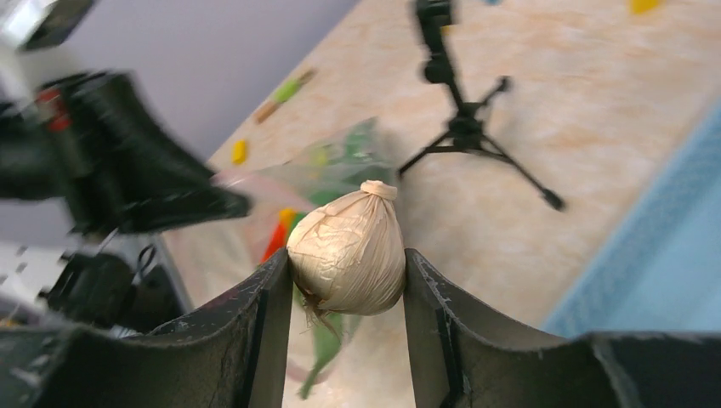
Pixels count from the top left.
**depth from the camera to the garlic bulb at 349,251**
12.5cm.

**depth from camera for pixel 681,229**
29.2cm.

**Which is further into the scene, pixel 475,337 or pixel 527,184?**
Pixel 527,184.

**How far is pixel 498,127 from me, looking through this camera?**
43.6cm.

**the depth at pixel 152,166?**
23.8cm.

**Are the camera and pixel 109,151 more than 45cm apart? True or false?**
False.

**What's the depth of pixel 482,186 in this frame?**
40.5cm.

